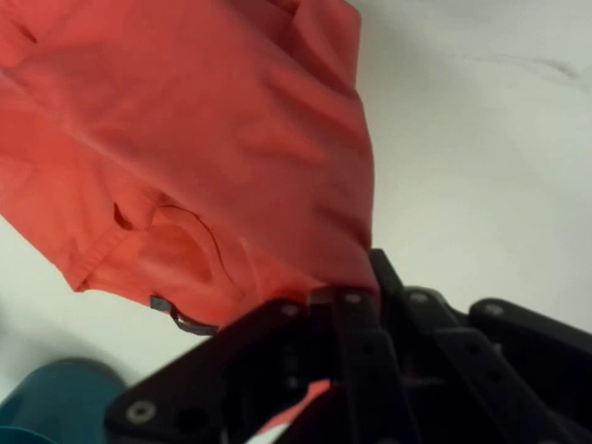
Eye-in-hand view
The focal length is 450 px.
point (17, 291) camera depth: 0.360 m
point (391, 303) camera depth: 0.135 m
point (16, 245) camera depth: 0.344 m
point (467, 46) camera depth: 0.266 m
point (320, 200) camera depth: 0.146 m
point (483, 29) camera depth: 0.262 m
distance from point (483, 29) to point (467, 46): 0.011 m
point (479, 226) camera depth: 0.303 m
